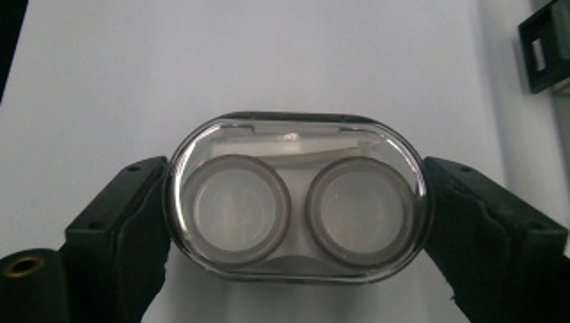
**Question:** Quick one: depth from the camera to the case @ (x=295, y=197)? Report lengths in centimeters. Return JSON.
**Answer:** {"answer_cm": 8.1}

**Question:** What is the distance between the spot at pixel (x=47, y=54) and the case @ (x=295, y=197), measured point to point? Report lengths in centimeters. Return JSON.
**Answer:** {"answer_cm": 10.9}

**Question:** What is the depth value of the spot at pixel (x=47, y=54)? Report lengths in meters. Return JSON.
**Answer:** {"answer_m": 0.130}

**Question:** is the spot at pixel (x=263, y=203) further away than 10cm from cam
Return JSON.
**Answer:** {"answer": false}

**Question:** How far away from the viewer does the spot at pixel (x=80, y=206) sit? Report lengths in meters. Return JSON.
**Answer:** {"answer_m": 0.117}

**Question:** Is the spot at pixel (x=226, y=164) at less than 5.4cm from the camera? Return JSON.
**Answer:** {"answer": false}

